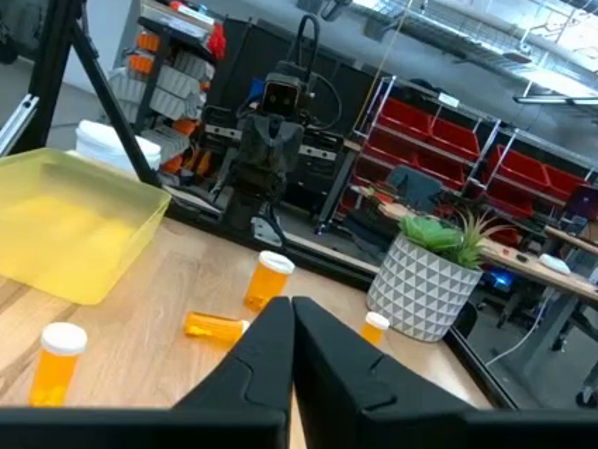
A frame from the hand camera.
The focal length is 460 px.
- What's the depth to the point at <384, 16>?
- Roughly 4.94 m from the viewpoint.
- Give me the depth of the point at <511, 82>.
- 5.11 m from the camera.
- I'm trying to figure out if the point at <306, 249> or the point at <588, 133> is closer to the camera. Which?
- Going with the point at <306, 249>.
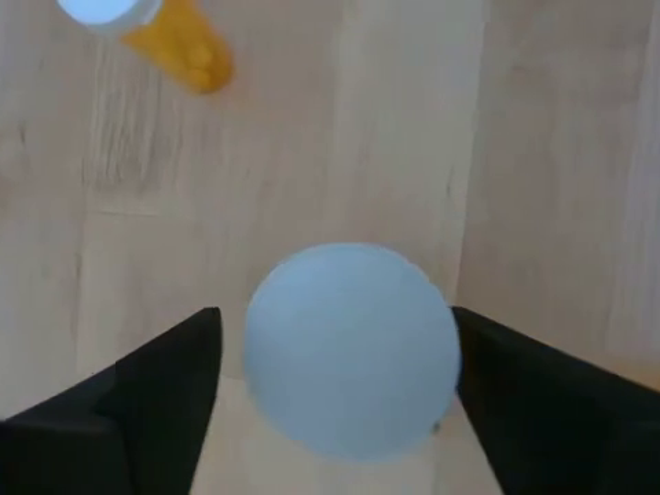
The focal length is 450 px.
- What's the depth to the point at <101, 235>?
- Roughly 0.16 m from the viewpoint.
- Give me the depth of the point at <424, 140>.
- 0.15 m from the camera.
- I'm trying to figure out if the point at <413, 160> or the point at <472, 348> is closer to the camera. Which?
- Going with the point at <472, 348>.
